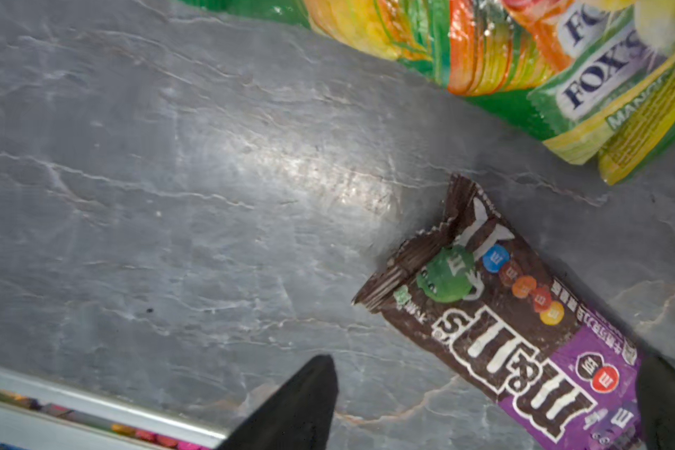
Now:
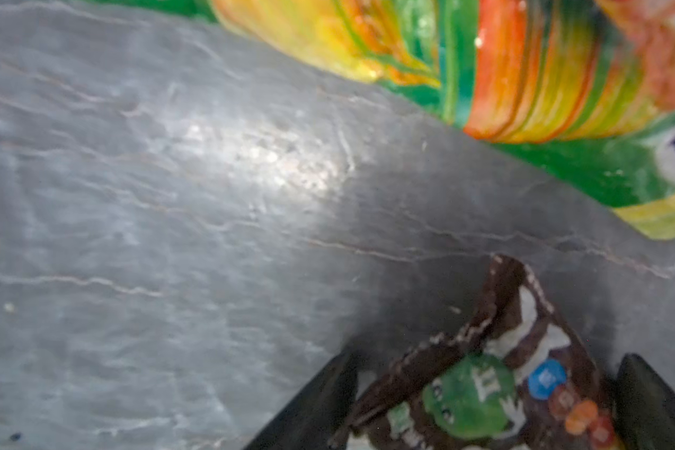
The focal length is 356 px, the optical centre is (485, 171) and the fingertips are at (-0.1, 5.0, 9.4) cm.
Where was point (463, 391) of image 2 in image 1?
[441, 270]
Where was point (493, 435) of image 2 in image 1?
[463, 298]
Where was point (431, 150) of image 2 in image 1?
[431, 110]
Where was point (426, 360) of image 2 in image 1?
[415, 248]
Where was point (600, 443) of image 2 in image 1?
[540, 306]
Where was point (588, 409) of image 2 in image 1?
[529, 281]
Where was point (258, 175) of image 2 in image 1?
[321, 126]
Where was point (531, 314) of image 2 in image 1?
[483, 216]
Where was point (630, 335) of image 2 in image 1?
[574, 250]
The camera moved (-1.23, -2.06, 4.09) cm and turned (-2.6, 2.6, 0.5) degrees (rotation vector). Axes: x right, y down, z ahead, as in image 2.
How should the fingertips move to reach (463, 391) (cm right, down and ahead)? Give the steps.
In image 1: (441, 270)
Lens distortion: small
With the camera's turn undone = (441, 270) rotated by (2.6, -2.6, -0.5) degrees = (426, 254)
Parallax in y = 254 − 391 = -137 px
Pixels from centre = 254 − 171 = 83 px
Depth = (focal length × move down − pixels from centre × move ahead) / parallax = (356 × (-2.06) − 83 × 4.09) / (-137) = (-733.36 − 339.47) / (-137) = -1072.83 / (-137) = 7.8 cm
Right of the camera ≈ -0.5 cm
Down from the camera ≈ 4.5 cm
From the fingertips = (right, down, depth) − fingertips = (-0.5, 4.5, 7.8) − (-0.1, 5.0, 9.4) = (-0.4, -0.5, -1.6) cm
Between the fingers? maybe
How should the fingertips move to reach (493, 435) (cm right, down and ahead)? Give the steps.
In image 1: (463, 298)
Lens distortion: small
With the camera's turn undone = (463, 298) rotated by (2.6, -2.6, -0.5) degrees = (448, 281)
Parallax in y = 281 − 435 = -154 px
Pixels from centre = 281 − 171 = 110 px
Depth = (focal length × move down − pixels from centre × move ahead) / parallax = (356 × (-2.06) − 110 × 4.09) / (-154) = (-733.36 − 449.9) / (-154) = -1183.26 / (-154) = 7.7 cm
Right of the camera ≈ 0.2 cm
Down from the camera ≈ 5.3 cm
From the fingertips = (right, down, depth) − fingertips = (0.2, 5.3, 7.7) − (-0.1, 5.0, 9.4) = (0.3, 0.3, -1.7) cm
Between the fingers? yes
